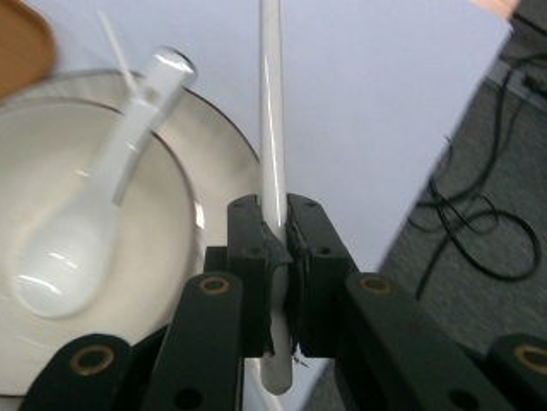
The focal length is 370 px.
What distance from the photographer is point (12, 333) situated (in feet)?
0.51

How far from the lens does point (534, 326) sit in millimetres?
965

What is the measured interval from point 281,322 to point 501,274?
1072 millimetres

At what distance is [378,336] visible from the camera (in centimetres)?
5.9

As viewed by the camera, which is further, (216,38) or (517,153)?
(517,153)

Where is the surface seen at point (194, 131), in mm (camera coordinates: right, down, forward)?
(-47, -44, 216)

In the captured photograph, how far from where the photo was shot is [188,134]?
0.715 ft

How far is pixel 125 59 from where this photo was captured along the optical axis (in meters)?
0.24

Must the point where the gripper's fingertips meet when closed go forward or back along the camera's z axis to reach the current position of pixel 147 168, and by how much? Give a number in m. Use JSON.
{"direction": "forward", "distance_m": 0.063}

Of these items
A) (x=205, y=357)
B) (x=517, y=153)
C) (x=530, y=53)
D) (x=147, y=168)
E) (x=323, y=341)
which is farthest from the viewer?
(x=530, y=53)

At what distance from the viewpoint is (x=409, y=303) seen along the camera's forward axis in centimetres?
6.8

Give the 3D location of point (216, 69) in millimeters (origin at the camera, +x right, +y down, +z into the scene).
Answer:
(-40, -94, 253)

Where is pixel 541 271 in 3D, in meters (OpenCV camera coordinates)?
(0.682, 0.169, 1.012)

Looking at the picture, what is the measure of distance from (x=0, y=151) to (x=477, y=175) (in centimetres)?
112.5

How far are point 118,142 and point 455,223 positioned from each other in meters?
1.01

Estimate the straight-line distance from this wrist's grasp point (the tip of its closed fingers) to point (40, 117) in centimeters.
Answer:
11.7

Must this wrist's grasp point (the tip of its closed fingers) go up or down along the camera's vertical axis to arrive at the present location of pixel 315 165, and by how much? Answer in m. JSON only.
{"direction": "up", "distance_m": 0.032}

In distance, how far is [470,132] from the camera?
1092mm

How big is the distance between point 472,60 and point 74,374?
331 millimetres

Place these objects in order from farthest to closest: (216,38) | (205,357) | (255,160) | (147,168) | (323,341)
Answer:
(216,38) > (255,160) > (147,168) > (323,341) > (205,357)

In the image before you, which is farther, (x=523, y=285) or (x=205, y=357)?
(x=523, y=285)

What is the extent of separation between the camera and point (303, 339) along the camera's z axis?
81 mm

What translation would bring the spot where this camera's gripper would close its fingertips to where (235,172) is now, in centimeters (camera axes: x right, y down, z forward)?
(-2.1, -2.5, 9.8)

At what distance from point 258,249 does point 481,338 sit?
1.03m

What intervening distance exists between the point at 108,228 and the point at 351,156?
15.9 centimetres

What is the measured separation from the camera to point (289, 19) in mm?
276

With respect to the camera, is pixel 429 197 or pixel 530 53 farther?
pixel 530 53
